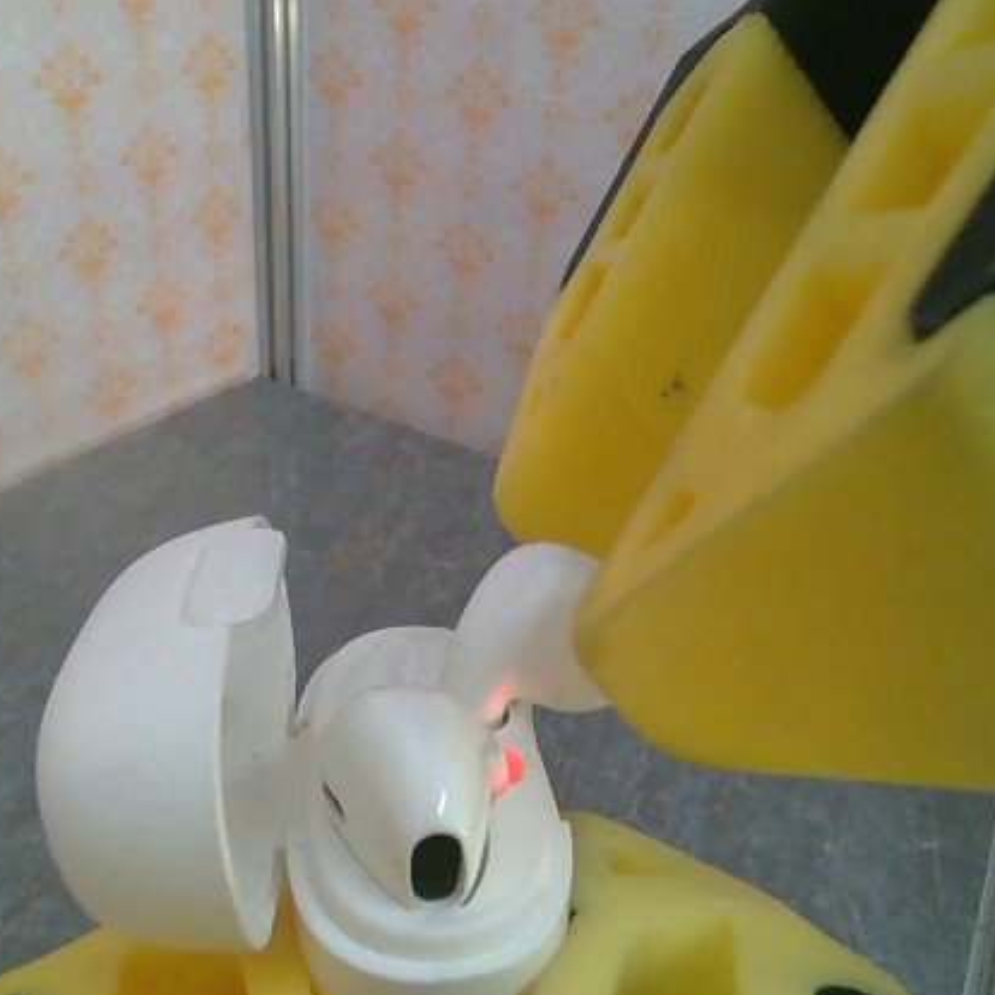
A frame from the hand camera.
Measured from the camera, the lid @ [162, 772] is 2.3 inches away.
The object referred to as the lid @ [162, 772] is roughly 1.2 inches long.
